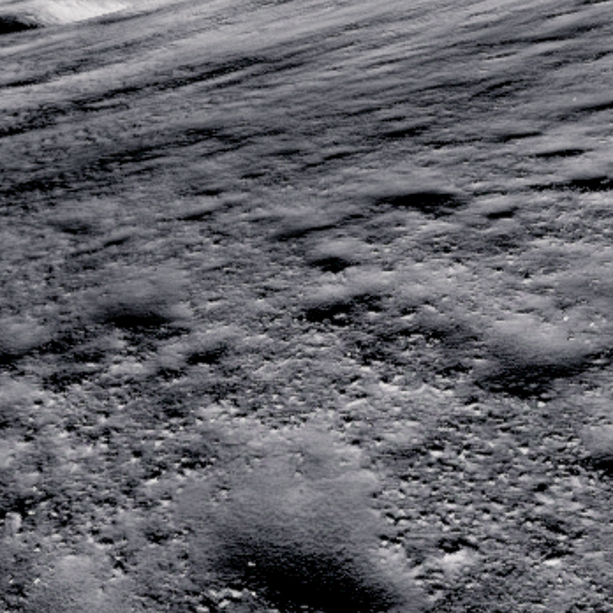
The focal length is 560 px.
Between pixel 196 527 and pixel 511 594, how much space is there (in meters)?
2.13

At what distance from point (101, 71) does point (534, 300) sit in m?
37.9

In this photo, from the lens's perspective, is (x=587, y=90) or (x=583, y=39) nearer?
(x=587, y=90)

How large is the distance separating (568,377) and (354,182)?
17.7ft

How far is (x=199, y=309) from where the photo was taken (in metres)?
6.60

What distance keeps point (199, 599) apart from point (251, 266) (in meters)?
4.45

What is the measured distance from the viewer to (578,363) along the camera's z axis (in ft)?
15.3

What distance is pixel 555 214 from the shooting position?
686 centimetres

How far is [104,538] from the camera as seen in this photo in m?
4.05

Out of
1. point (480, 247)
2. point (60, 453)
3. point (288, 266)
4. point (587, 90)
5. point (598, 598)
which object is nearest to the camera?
point (598, 598)

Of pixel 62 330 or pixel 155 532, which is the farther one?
pixel 62 330

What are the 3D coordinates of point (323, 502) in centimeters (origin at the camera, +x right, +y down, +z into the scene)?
(12, 140, 396)

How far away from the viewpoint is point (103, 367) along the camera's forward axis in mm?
5952

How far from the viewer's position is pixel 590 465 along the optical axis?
3.81 metres

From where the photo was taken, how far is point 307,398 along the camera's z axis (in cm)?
494

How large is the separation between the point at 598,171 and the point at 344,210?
11.3 ft

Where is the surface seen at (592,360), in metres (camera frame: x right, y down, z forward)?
(2.41, 0.46, 4.68)

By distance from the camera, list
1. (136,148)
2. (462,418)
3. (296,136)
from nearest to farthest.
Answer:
(462,418), (296,136), (136,148)

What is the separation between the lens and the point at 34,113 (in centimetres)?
2689

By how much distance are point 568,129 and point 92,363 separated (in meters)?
7.80

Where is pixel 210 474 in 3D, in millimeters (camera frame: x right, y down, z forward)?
(-751, 1327, 4393)

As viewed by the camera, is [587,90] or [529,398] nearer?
[529,398]

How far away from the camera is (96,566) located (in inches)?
152
